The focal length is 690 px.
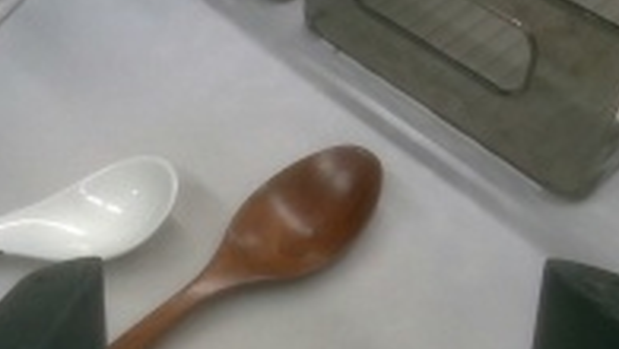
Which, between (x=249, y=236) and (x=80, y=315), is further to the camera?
(x=249, y=236)

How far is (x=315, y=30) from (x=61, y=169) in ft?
0.426

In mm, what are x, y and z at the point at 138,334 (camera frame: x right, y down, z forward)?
(-56, 52, 219)

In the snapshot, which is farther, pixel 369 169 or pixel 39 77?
pixel 39 77

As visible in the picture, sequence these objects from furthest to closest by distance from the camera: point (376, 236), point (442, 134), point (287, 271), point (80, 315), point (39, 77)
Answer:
point (39, 77)
point (442, 134)
point (376, 236)
point (287, 271)
point (80, 315)

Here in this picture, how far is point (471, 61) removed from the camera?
0.311 meters

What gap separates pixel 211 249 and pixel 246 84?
87 millimetres

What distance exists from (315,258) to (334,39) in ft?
0.394

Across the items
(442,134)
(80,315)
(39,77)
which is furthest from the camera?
(39,77)

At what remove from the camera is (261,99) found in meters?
0.303

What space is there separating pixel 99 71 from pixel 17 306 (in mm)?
250

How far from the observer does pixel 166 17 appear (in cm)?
33.9

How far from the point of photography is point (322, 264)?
0.783ft

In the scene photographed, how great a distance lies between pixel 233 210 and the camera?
26.5 cm

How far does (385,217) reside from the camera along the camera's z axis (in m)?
0.262

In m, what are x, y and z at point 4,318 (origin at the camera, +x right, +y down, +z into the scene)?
(-0.036, 0.017, 0.078)

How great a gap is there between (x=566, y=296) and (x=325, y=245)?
149mm

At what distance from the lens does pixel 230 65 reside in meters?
0.317

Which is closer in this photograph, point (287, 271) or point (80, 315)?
point (80, 315)

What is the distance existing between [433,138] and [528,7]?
72mm

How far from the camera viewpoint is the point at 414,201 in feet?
0.876

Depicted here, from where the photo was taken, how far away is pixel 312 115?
29.7 cm

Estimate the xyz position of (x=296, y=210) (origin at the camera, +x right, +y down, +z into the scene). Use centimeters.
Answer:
(-0.5, 1.3, 24.1)
